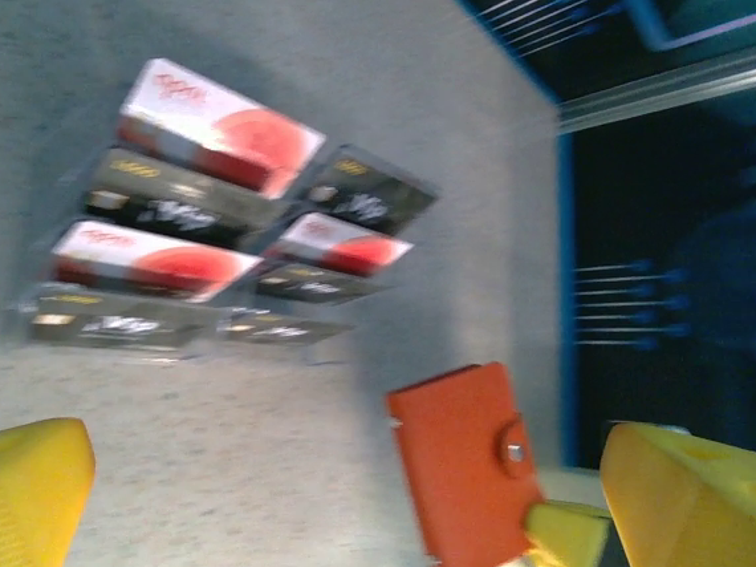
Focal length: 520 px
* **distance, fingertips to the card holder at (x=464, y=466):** 21.5 cm
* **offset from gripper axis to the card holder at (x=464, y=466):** right by 6.6 cm and down by 15.6 cm
